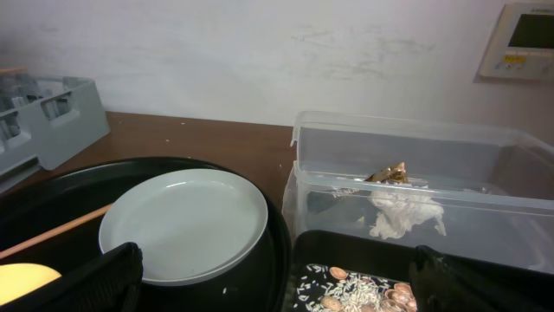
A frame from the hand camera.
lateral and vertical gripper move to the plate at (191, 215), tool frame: 104 millimeters left, then 141 millimeters down
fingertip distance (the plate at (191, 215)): 276 millimeters
